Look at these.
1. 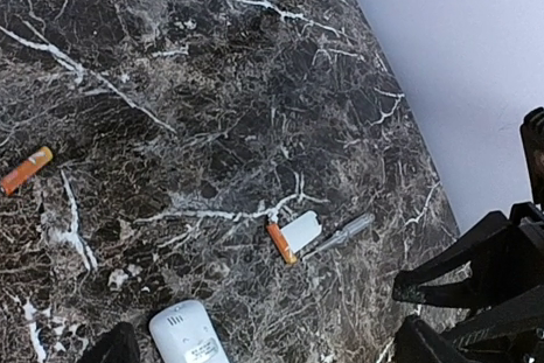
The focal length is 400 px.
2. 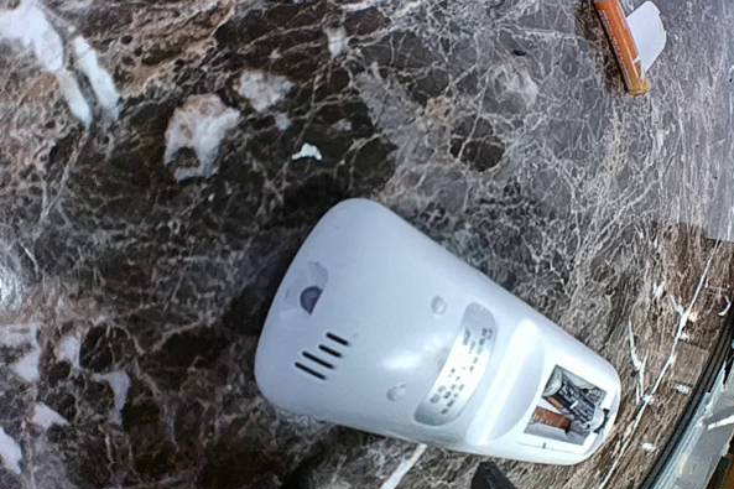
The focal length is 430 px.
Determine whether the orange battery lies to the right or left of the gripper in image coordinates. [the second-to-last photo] Left
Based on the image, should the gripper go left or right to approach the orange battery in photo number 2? Right
